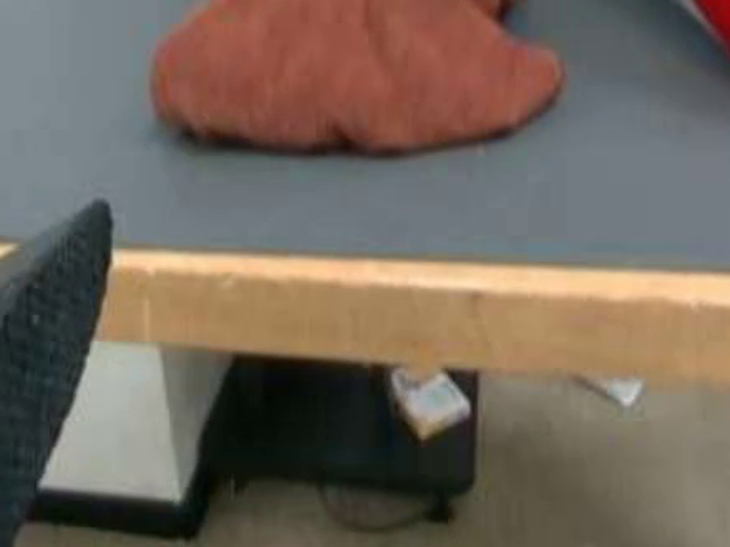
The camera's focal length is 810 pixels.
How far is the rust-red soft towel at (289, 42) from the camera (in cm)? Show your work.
Actual span ≈ 13.2 cm
Edges: (159, 50), (505, 30)
Apparent span = √((505 - 159)² + (50 - 30)²) = 347 px
Depth = focal length × actual span / apparent span = 810 × 13.2 / 347 = 30.8 cm
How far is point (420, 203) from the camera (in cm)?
26.7
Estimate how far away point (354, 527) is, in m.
1.201
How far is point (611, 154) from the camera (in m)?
0.288
